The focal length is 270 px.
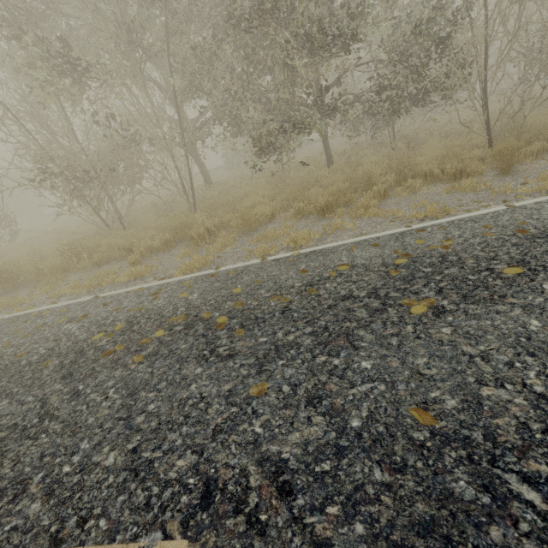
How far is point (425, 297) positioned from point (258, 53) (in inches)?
330

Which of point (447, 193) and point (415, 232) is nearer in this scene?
point (415, 232)

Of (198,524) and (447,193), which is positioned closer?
(198,524)

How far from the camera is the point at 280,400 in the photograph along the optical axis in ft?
6.10

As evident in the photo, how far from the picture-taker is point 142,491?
5.06 ft

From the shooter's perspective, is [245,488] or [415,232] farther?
[415,232]

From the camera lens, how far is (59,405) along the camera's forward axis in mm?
2383

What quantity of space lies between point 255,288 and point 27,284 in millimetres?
7777

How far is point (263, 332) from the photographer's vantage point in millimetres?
2594

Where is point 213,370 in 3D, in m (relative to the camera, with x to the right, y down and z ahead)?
(-0.50, 0.81, 2.29)

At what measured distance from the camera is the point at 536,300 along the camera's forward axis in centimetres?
208

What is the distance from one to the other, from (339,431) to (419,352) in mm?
820

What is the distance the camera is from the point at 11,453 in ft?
6.67

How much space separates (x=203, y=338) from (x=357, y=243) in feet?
8.57

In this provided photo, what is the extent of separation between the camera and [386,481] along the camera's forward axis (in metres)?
1.30

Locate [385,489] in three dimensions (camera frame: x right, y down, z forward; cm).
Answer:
(52, 100, 127)

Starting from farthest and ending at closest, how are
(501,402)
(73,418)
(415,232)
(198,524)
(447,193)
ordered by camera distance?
(447,193), (415,232), (73,418), (501,402), (198,524)

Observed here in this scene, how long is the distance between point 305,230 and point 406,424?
428 centimetres

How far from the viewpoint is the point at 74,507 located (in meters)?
1.56

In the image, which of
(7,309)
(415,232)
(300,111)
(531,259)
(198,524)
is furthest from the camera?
(300,111)

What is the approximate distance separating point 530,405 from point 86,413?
118 inches

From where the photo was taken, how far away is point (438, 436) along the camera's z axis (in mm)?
1419
